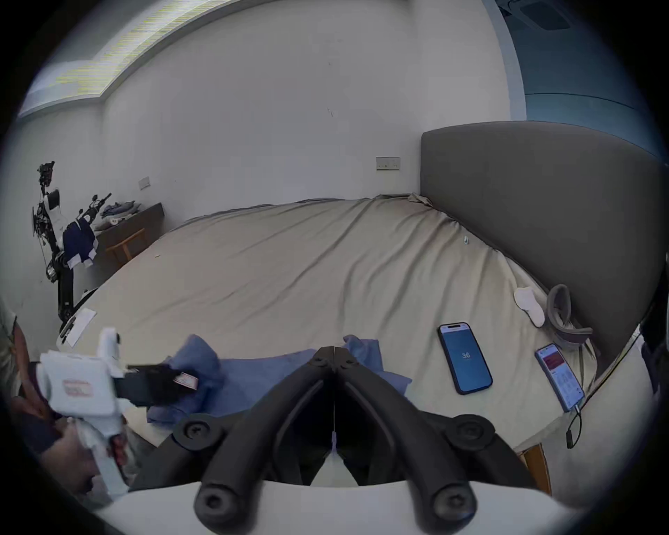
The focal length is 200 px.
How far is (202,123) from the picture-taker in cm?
103.4

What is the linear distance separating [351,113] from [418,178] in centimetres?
68.7

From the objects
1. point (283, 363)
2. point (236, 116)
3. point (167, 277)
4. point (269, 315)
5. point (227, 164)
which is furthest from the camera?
point (227, 164)

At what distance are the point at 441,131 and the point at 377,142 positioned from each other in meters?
0.47

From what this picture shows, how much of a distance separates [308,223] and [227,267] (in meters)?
0.46

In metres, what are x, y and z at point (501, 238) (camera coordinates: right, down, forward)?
(0.630, -0.113, 0.568)

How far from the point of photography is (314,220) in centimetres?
98.1

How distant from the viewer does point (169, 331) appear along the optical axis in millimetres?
373

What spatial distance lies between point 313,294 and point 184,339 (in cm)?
33.7

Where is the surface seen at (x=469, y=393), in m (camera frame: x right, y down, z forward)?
(0.219, 0.203, 0.229)

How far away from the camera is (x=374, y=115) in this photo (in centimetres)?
108.3

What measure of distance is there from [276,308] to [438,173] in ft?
3.75

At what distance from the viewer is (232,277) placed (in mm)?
575

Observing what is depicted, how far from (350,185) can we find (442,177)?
0.65 meters

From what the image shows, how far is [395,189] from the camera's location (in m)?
1.37

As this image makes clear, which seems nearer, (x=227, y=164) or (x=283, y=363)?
(x=283, y=363)

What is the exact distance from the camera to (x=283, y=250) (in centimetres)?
70.8

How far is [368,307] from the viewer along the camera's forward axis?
430mm

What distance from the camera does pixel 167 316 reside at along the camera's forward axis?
419 mm

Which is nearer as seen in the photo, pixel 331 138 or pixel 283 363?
pixel 283 363

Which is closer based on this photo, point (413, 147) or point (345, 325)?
point (345, 325)

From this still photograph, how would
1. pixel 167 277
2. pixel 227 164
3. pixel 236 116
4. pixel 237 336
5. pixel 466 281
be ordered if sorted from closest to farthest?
pixel 237 336 < pixel 466 281 < pixel 167 277 < pixel 236 116 < pixel 227 164

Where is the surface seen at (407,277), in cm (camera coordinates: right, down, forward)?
(19.8, 2.6, 51.1)
